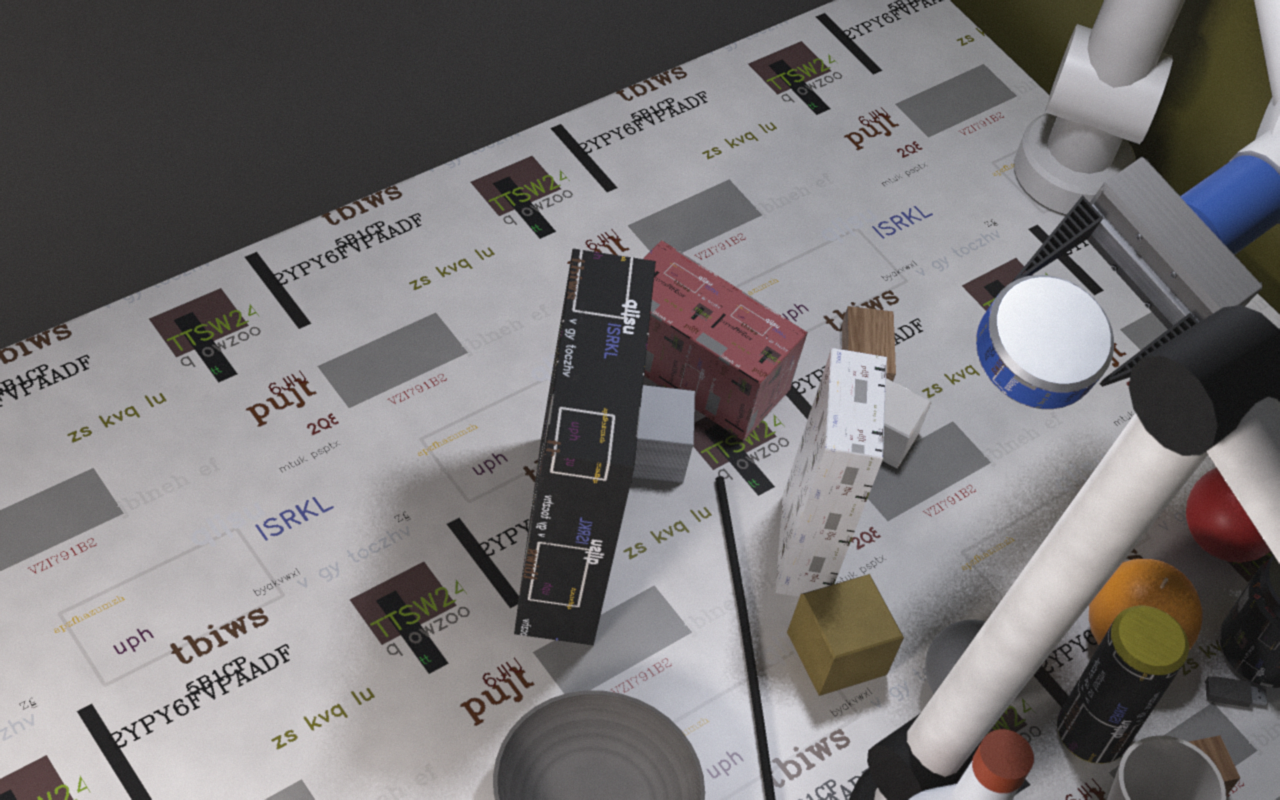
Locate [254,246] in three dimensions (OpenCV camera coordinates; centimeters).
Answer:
(-30.5, -12.1, 169.3)

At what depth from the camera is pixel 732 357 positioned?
5.233 ft

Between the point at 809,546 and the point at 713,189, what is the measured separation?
40.5cm

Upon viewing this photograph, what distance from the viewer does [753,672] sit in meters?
1.511

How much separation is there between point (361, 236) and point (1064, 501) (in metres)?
0.592

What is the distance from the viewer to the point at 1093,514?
1.096m

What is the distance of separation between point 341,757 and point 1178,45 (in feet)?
3.058

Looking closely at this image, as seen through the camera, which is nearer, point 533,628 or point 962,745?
point 962,745

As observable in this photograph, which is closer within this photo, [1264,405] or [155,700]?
[1264,405]

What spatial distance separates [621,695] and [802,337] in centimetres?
32.5

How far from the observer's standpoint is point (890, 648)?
149.6 centimetres

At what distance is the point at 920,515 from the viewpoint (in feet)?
5.322

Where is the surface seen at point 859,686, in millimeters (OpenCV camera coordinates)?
(156, 204, 1524)

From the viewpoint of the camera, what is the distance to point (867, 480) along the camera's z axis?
1442 mm

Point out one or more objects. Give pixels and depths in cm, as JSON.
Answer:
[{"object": "block", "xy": [664, 434], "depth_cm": 157.3}, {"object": "cube", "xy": [844, 634], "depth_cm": 148.4}]

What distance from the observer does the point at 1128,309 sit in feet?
5.835

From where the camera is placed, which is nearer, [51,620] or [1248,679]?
[51,620]

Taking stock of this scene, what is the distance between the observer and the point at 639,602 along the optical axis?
5.059ft
